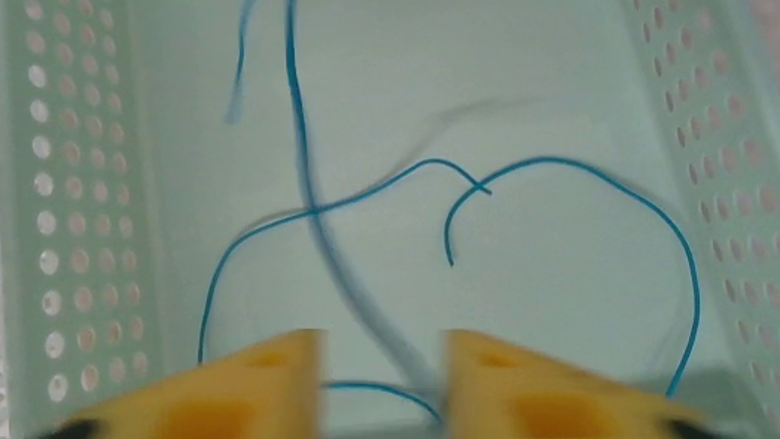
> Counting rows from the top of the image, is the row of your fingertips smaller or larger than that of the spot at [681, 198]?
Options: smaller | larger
larger
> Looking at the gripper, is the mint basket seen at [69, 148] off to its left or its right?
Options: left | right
left
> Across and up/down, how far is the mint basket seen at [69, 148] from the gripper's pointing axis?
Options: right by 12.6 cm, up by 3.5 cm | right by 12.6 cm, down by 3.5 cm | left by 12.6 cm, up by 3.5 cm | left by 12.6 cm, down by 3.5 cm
left by 12.6 cm, down by 3.5 cm
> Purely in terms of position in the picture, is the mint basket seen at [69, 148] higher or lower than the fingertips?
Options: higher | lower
higher
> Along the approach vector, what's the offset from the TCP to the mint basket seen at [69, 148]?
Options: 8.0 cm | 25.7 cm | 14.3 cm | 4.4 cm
14.3 cm
